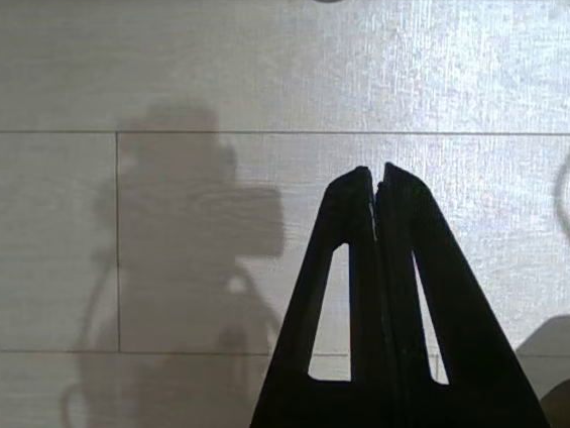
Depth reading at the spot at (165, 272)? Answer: 58.8 cm
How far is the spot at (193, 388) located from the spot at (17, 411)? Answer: 16.2 cm
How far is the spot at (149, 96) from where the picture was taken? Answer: 58.0 cm
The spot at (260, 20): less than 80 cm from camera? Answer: yes
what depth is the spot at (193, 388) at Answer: 59.3 cm
